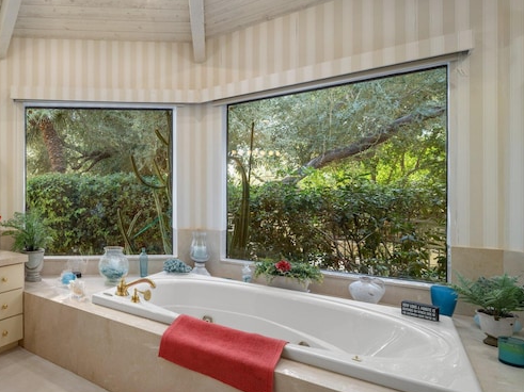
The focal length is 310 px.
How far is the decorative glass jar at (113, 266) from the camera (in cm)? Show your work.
Edges: (113, 246), (113, 286)
Actual size ≈ 35.0 cm
Apparent size = 286 - 246 = 40 px
Depth = focal length × actual size / apparent size = 310 × 35.0 / 40 = 271.2 cm
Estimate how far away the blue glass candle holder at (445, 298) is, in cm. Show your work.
Edges: (443, 285), (443, 315)
Actual size ≈ 19.3 cm
Apparent size = 315 - 285 = 30 px
Depth = focal length × actual size / apparent size = 310 × 19.3 / 30 = 199.4 cm
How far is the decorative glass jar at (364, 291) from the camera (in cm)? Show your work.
Edges: (348, 289), (385, 289)
Actual size ≈ 26.7 cm
Apparent size = 385 - 348 = 37 px
Depth = focal length × actual size / apparent size = 310 × 26.7 / 37 = 223.7 cm
